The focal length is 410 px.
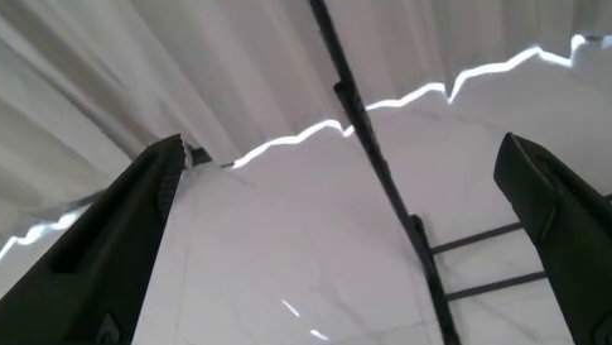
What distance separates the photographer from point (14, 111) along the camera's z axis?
1.47 metres

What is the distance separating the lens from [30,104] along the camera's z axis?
1366 millimetres

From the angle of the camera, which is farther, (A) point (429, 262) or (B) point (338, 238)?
(B) point (338, 238)

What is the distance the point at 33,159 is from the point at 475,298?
67.00 inches

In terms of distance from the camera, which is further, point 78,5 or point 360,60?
point 360,60

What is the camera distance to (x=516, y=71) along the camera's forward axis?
1486 mm

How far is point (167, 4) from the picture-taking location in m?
1.22

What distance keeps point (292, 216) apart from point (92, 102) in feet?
2.65

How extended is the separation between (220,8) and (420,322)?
1.08 m

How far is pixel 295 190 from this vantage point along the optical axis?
1.54 m

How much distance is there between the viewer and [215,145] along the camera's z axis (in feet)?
5.46

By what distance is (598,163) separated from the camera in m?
1.18

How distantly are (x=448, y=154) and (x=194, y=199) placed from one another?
1015 mm

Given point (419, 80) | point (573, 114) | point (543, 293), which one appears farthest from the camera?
point (419, 80)

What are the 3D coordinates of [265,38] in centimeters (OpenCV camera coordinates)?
(-13.2, -44.4, 135.0)

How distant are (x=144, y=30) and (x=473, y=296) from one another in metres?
1.22

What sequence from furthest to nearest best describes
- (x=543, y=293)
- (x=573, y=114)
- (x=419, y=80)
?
(x=419, y=80) > (x=573, y=114) > (x=543, y=293)

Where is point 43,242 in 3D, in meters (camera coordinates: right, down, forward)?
(-1.213, 0.321, 1.908)

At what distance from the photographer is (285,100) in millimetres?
1556

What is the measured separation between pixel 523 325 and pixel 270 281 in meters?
0.73

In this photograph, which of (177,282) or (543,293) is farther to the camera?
(177,282)

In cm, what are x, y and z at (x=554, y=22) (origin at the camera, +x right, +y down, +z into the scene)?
(85.0, -51.3, 136.9)

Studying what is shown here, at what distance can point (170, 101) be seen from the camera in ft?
4.81
